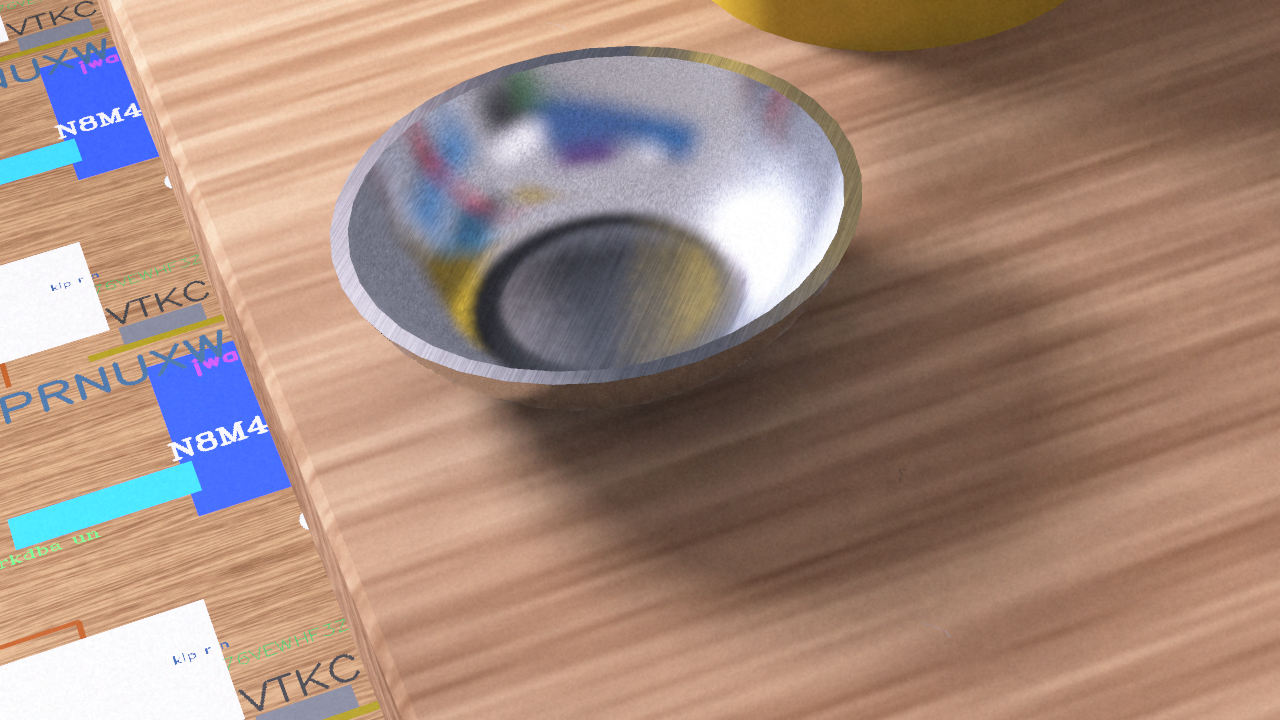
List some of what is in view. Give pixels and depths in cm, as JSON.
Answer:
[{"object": "bowl", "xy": [597, 224], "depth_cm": 48.9}]

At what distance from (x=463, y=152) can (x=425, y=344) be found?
60 millimetres

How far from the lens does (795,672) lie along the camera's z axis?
1.351 feet

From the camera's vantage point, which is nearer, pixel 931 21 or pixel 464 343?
pixel 464 343

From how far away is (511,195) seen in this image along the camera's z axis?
0.491 meters

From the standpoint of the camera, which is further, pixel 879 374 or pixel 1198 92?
pixel 1198 92

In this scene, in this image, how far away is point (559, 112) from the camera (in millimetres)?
493

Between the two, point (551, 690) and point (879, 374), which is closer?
point (551, 690)

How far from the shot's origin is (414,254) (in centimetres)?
47.6

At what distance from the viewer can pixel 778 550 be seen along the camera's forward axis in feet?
1.414

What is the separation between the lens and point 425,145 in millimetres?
484

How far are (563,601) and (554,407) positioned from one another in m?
0.033

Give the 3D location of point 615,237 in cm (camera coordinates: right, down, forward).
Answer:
(-0.4, -2.1, 48.6)

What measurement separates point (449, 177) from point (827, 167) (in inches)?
2.67

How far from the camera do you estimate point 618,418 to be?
45.7 cm

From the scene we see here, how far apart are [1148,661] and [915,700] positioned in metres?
0.035

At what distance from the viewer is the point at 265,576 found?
1.464 metres

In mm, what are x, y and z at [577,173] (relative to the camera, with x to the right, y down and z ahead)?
(-11, -33, 494)
